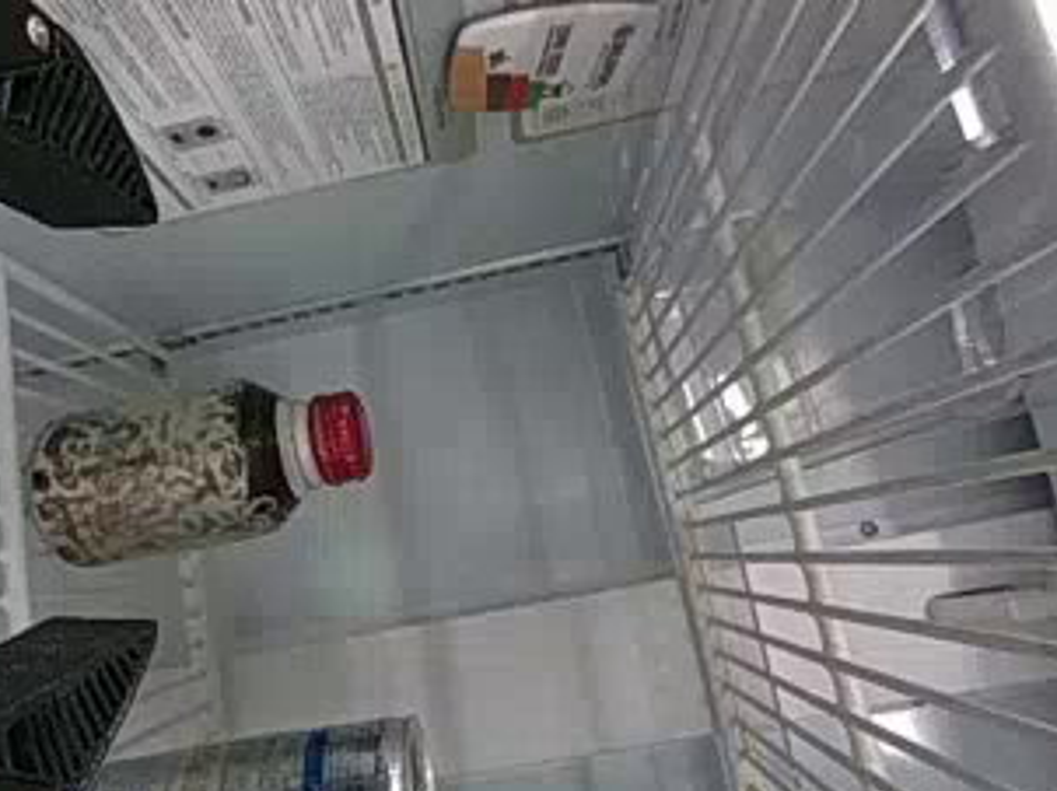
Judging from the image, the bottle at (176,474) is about 13 cm long.
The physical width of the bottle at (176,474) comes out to 6 cm.
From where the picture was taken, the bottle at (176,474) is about 28 cm away.
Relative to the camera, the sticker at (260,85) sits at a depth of 25 cm.
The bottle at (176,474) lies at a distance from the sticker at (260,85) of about 14 cm.
